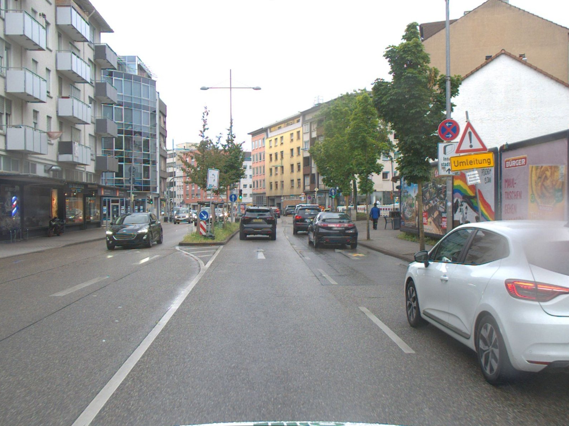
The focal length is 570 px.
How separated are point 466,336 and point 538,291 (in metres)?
1.57

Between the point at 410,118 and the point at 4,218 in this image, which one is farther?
the point at 4,218

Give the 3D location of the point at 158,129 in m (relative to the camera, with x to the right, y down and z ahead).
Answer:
(-16.77, -10.60, 76.00)

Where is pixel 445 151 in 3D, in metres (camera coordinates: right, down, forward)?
(4.48, -1.65, 16.16)

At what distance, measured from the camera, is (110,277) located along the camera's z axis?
499 inches

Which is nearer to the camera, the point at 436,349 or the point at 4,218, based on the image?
the point at 436,349

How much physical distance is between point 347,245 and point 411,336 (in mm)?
15943

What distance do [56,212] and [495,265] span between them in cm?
4057

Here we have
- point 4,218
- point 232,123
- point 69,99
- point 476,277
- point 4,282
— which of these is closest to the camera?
point 476,277

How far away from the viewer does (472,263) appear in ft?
19.8

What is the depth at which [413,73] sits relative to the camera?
17.4 m

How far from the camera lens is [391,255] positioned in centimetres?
1921

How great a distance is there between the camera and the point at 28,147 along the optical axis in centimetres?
2917

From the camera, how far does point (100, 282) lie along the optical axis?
1186 centimetres

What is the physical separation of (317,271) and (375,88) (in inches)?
292

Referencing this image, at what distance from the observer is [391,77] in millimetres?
18635

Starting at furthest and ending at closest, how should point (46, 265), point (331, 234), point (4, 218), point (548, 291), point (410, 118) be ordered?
point (4, 218) → point (331, 234) → point (410, 118) → point (46, 265) → point (548, 291)

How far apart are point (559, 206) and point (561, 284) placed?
32.8 feet

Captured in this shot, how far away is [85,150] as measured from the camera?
39119mm

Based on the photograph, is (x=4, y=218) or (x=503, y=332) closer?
(x=503, y=332)

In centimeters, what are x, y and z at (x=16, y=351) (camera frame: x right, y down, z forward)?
(-285, 141, 605)

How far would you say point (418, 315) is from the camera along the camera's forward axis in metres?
7.69

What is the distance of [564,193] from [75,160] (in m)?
31.7
